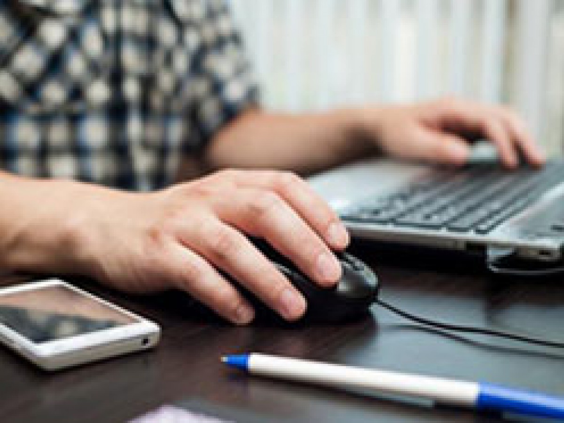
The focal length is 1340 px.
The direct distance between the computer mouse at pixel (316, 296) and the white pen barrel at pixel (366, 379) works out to 0.074 m.
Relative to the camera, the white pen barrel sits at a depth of 0.502 m.
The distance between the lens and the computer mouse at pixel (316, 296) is 0.569 m.
